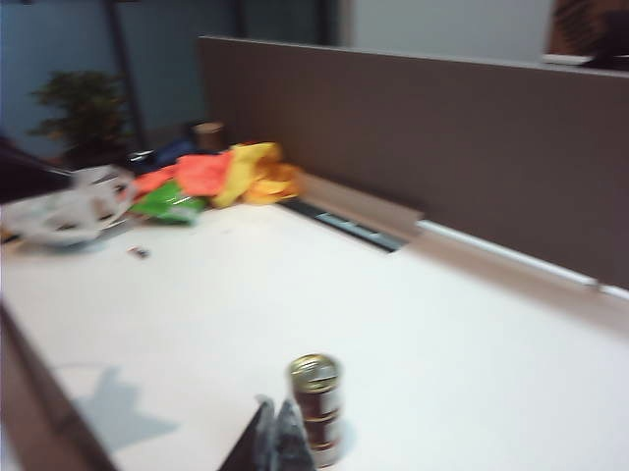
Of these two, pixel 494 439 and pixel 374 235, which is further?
pixel 374 235

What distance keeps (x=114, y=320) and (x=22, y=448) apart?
101.2 centimetres

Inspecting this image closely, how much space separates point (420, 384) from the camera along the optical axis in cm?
57.0

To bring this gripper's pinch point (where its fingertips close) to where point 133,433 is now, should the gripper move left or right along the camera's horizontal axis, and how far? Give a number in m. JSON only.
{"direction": "left", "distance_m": 0.204}

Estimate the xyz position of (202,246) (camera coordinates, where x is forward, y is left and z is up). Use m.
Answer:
(0.892, 0.234, -0.025)

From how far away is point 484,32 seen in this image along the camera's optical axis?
242.0 cm

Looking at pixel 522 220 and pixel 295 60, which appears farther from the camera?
pixel 295 60

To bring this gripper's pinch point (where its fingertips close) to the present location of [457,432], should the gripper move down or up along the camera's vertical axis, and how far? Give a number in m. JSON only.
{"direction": "down", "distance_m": 0.187}

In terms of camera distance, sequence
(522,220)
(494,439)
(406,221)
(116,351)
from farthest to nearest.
(406,221), (522,220), (116,351), (494,439)

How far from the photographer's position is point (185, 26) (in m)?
3.600

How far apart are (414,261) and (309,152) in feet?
1.291

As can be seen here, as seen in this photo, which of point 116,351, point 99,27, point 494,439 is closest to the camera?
point 494,439

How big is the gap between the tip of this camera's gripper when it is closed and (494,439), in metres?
0.489

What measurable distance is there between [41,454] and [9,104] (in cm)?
268.8

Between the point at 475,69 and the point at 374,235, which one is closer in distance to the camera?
the point at 475,69

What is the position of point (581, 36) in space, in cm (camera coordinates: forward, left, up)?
(261.9, -152.8, 115.6)

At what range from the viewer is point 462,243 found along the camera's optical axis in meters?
0.889

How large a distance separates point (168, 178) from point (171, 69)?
303.2cm

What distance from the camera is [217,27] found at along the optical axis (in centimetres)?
375.7

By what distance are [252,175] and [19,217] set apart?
0.473 m

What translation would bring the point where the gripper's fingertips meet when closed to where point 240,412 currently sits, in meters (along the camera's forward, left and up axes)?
(0.439, 0.086, -0.176)

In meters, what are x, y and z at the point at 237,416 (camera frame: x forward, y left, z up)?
(0.531, 0.098, -0.216)

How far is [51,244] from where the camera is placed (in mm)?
908

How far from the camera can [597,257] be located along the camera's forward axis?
2.339ft

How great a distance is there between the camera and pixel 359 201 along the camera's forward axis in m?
0.985

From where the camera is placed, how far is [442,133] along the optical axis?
807 millimetres

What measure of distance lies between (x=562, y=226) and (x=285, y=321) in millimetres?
473
